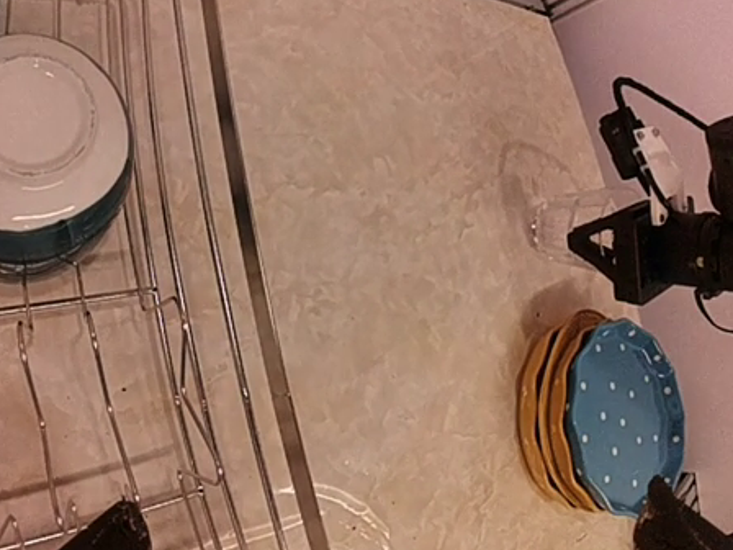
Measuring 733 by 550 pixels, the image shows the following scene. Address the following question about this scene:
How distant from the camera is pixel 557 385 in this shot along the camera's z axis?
48.3 cm

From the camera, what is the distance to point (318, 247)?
394 mm

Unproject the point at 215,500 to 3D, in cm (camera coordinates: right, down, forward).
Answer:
(-8.8, 13.1, 31.2)

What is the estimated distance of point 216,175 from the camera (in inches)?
13.93

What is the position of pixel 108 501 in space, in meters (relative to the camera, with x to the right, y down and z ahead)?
(-0.138, 0.122, 0.273)

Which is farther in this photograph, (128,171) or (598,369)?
(598,369)

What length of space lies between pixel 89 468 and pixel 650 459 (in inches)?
19.94

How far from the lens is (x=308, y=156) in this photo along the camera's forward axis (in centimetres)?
40.3

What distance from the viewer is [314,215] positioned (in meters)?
0.40

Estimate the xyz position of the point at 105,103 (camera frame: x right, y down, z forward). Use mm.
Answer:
(-115, -74, 228)

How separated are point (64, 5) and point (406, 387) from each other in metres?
0.35

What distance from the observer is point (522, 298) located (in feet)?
1.76

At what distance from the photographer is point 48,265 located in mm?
226

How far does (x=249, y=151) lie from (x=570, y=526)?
464 millimetres

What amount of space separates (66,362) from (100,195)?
10.5 cm

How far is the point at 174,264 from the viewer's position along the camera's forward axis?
1.067 ft

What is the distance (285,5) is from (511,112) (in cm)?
28.4

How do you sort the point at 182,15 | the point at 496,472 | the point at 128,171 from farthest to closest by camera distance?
the point at 496,472 > the point at 182,15 > the point at 128,171

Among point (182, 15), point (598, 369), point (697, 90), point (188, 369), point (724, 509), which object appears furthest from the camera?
point (724, 509)

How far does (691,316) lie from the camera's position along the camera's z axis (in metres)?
0.72

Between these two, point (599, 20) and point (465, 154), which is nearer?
point (465, 154)

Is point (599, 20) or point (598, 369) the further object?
point (599, 20)

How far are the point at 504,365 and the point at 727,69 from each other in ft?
1.64
